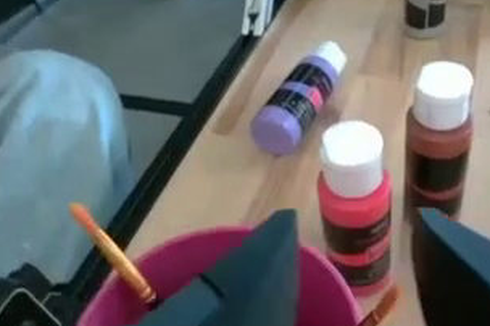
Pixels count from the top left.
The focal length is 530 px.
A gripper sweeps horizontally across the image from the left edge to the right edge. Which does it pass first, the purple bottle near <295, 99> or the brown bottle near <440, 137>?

the purple bottle

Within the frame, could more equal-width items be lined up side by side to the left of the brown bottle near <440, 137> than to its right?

yes

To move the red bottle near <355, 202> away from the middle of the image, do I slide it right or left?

right

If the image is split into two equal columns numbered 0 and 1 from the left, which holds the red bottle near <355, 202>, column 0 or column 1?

column 1

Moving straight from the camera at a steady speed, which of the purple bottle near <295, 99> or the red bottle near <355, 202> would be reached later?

the purple bottle

